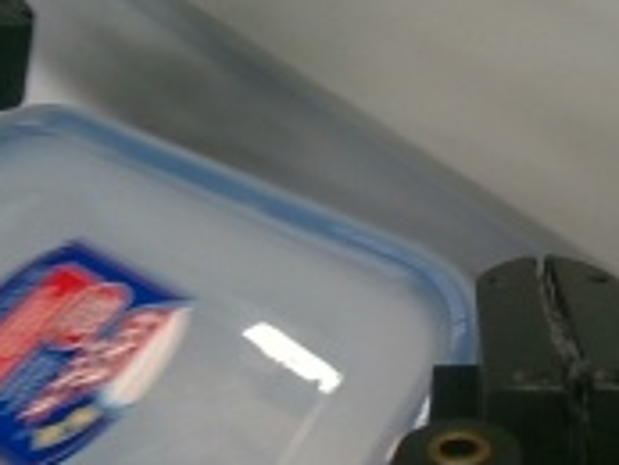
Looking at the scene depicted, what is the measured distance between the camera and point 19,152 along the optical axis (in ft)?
0.553

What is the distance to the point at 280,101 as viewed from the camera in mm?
240

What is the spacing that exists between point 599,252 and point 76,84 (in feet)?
0.577

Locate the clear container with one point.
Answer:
(76, 441)

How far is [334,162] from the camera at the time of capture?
22.0cm

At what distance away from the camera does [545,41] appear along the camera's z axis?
0.687 ft

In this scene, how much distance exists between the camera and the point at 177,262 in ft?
0.460

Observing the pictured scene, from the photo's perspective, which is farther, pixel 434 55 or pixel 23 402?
pixel 434 55

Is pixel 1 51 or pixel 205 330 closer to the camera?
pixel 205 330

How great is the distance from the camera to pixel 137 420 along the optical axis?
0.409 feet

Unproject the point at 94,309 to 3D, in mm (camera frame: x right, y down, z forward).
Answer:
(-34, 13, 138)

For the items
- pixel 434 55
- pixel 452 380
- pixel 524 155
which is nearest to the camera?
pixel 452 380

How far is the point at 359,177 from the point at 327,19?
0.172 feet

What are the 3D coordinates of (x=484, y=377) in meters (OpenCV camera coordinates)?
(0.018, 0.015, 0.078)

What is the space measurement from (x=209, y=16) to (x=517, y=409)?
201 mm

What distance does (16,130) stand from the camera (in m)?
0.174

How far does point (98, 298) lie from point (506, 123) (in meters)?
0.107

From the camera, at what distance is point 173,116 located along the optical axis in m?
0.247
